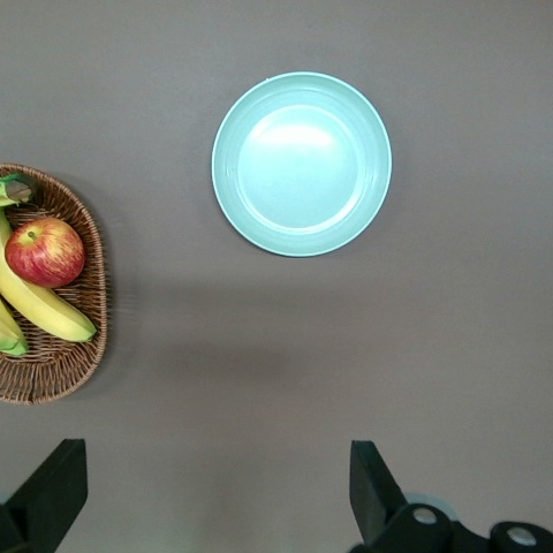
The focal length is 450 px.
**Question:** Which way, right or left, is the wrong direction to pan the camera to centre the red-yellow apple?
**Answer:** Right.

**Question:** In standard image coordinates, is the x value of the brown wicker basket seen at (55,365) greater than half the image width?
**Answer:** No.

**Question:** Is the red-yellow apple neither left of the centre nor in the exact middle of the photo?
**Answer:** No.

